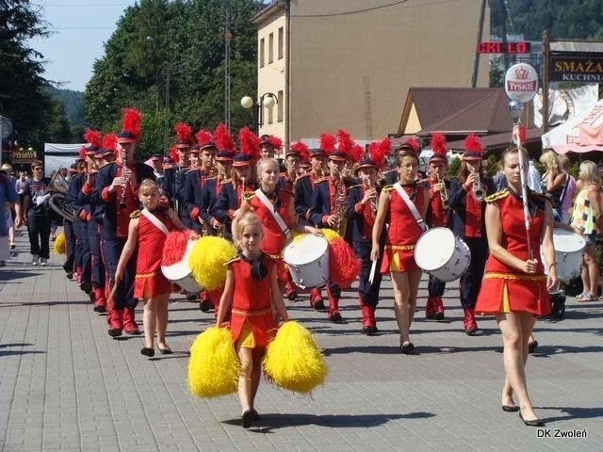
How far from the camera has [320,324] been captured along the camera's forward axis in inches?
532

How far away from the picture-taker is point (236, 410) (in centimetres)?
847

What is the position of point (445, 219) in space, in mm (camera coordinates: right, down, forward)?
(1660, -71, 13344)

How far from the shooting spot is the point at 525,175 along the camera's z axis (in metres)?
8.05

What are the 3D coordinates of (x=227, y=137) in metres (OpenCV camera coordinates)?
(-0.84, -1.01, 13.12)

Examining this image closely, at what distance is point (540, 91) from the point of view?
35.6 metres

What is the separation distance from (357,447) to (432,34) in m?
52.8

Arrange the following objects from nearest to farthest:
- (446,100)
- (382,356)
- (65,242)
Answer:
(382,356) < (65,242) < (446,100)

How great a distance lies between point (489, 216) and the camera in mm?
8172

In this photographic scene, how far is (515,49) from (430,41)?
22.0 meters

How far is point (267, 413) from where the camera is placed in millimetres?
8367

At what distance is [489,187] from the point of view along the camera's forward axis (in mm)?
12477

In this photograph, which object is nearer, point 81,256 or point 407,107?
point 81,256

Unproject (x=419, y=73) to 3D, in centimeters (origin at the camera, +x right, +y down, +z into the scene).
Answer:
(599, -770, 5847)

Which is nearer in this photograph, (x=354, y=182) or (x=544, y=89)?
(x=354, y=182)

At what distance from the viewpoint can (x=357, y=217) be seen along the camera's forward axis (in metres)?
12.7

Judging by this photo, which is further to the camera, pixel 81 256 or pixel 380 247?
pixel 81 256

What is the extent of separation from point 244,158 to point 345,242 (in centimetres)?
132

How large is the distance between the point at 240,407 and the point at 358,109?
49.8m

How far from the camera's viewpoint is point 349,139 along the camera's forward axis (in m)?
13.5

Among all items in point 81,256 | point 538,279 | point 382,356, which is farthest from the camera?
point 81,256

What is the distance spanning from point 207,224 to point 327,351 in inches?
116

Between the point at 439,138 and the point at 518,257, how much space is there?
5455mm
